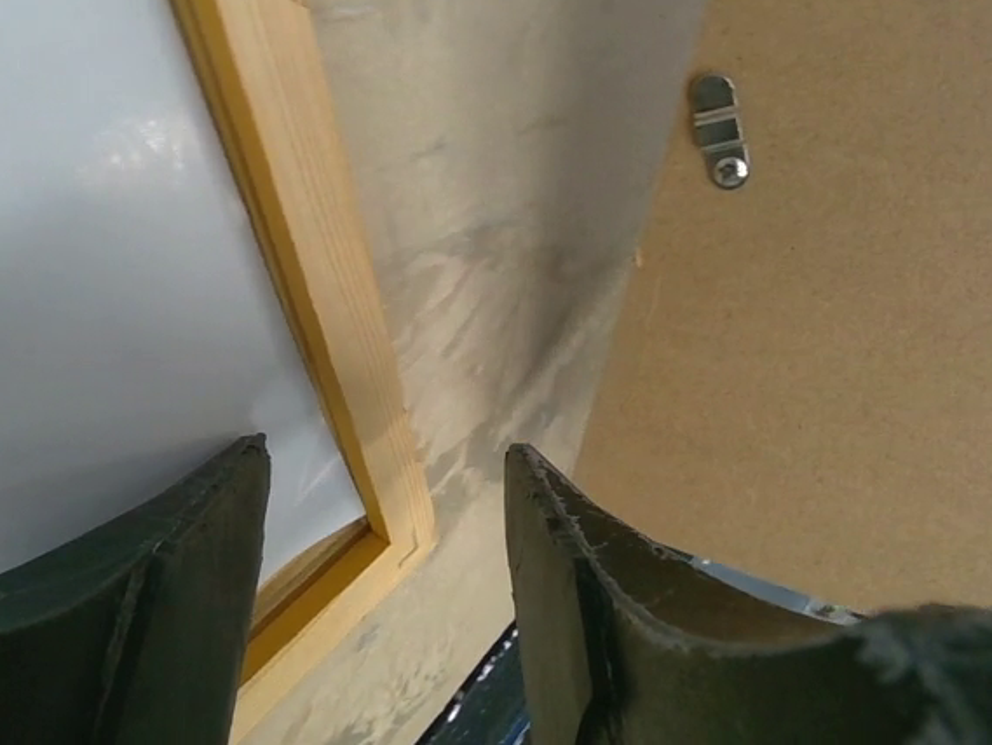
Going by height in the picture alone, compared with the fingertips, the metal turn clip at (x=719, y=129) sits higher.
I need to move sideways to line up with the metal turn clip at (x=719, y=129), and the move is 10.0 cm right.
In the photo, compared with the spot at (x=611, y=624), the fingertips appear higher.
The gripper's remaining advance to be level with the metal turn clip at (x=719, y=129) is 12.2 cm.
